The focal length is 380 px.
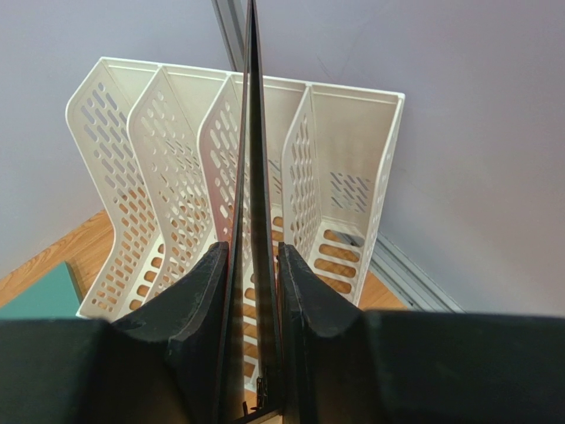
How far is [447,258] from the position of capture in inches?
18.83

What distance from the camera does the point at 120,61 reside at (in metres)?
0.40

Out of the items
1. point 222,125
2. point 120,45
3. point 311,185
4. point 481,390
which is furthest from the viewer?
point 120,45

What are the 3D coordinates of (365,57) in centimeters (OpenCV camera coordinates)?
(8.1, -15.2, 37.8)

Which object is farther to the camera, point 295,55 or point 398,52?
point 295,55

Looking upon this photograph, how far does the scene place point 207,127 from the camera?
0.35m

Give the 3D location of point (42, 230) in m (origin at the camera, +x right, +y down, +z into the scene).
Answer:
(-0.396, 0.031, 0.591)

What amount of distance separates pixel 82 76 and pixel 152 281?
0.990 feet

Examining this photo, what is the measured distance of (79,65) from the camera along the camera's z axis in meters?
0.46

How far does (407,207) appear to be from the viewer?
48.4cm

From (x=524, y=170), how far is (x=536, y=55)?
9.4 centimetres

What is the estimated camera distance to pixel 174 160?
1.452 ft

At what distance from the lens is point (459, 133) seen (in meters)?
0.34

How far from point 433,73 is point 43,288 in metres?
0.62

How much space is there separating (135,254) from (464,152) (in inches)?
17.19

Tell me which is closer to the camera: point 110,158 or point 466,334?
point 466,334

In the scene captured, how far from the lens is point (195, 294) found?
0.09m

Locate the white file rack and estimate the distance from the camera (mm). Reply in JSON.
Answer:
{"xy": [322, 176], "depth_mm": 469}
